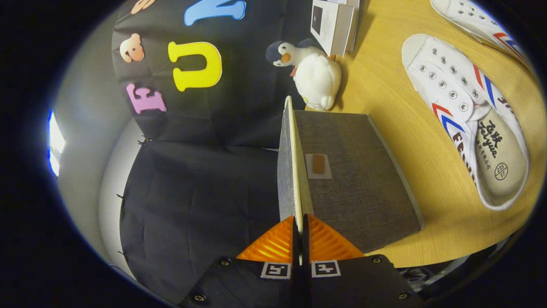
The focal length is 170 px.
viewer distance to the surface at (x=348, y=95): 388 millimetres
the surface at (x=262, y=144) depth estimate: 1228 millimetres
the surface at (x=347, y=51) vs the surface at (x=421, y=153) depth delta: 169 millimetres
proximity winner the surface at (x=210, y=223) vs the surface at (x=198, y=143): the surface at (x=210, y=223)
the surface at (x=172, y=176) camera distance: 1028 millimetres
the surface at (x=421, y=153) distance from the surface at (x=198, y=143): 1332 millimetres
